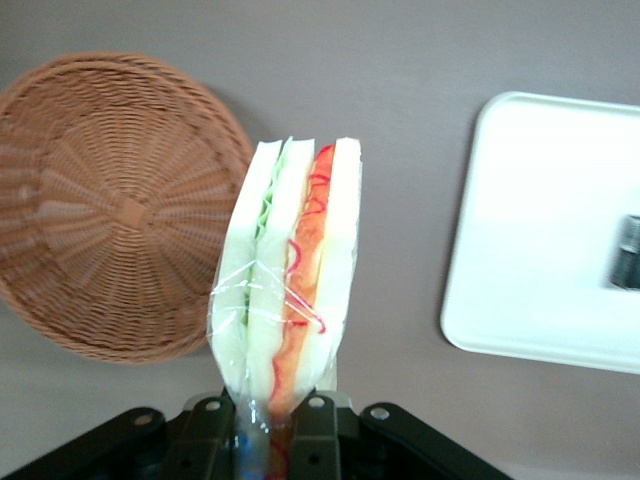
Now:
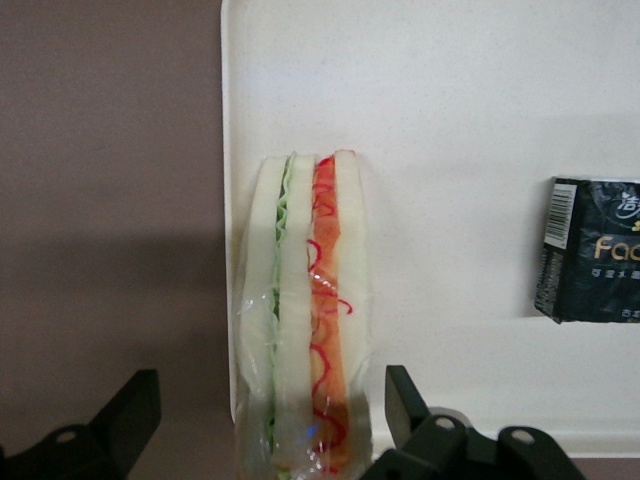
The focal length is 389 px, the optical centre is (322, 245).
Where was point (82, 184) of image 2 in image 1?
[385, 192]
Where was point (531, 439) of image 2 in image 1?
on the gripper
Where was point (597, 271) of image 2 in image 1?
out of view
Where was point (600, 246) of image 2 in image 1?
out of view
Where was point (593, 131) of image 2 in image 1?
out of view
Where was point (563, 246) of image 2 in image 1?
[634, 250]
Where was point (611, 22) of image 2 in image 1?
out of view
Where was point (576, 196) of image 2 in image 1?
out of view
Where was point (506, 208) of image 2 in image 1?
[602, 228]
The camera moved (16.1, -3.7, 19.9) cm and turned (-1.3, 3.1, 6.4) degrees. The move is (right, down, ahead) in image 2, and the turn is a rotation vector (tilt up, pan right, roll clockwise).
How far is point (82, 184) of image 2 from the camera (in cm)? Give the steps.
Match in image 1: (385, 192)
Lens distortion: small
With the camera's turn undone = (385, 192) rotated by (1.3, -3.1, -6.4) degrees = (357, 178)
Parallax in x = 357 - 82 = 275 px
Pixels from centre = 357 - 322 = 35 px
Depth = (focal length * move right - pixels from centre * move ahead) / parallax = (389 * 16.1 - 35 * 19.9) / 275 = (6262.9 - 696.5) / 275 = 5566.4 / 275 = 20.2 cm
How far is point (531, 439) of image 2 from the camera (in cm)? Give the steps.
Match in image 1: it moves with the camera, so can't triangulate
Depth by eye: about 9.6 cm
